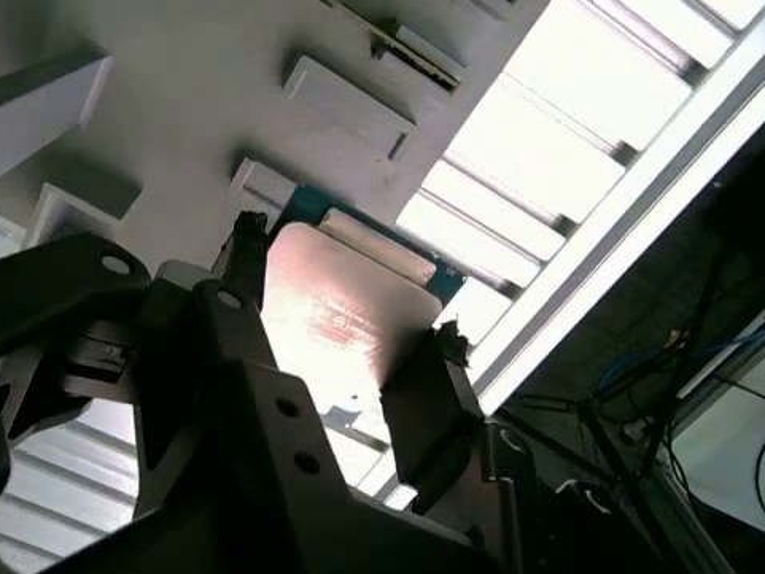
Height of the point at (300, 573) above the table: 9.6 inches
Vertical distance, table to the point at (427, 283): 6.2 inches
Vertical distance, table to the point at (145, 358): 7.8 inches
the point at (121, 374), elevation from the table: 7.9 inches
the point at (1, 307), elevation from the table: 8.3 inches
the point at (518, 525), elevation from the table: 8.8 inches
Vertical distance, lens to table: 11.2 inches
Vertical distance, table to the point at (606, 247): 0.0 inches
